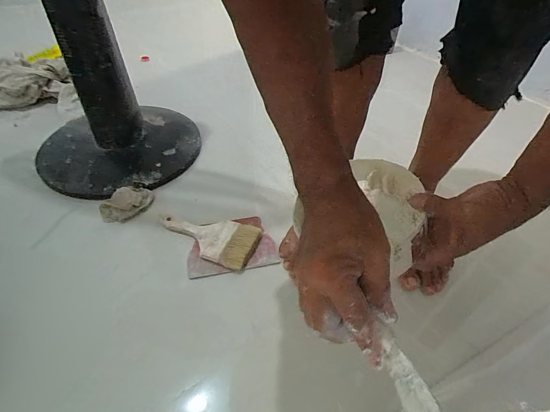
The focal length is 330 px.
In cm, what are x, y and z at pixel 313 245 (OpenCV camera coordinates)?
(3.3, 3.5, 28.0)

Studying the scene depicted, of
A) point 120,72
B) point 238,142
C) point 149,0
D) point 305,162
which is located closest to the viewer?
point 305,162

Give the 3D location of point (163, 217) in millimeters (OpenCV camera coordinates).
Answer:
(-230, 25, 686)

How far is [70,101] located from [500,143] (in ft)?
3.944

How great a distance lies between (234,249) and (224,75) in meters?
1.059

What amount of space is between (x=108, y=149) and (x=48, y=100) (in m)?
0.555

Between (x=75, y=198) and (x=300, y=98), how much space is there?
60.7 cm

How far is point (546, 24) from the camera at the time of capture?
1.354 ft

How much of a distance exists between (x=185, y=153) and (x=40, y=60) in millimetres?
656

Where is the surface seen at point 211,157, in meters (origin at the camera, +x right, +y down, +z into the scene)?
(-0.177, -0.136, 0.916)

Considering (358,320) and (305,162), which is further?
(305,162)

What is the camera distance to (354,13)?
1.400ft

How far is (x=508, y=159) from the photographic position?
2.328 feet

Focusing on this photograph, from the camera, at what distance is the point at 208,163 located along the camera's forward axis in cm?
89.8

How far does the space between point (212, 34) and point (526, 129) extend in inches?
61.02

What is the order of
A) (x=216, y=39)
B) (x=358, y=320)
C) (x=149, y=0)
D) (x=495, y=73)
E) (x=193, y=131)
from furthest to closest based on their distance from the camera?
(x=216, y=39) > (x=149, y=0) > (x=193, y=131) > (x=495, y=73) > (x=358, y=320)

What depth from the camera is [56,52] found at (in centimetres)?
120.4

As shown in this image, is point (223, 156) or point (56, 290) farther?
point (223, 156)

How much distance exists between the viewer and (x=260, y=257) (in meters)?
0.646

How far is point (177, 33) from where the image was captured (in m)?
1.489

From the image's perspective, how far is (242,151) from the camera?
1.010 m

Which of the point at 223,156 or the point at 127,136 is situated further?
the point at 223,156

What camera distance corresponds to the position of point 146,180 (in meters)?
0.766
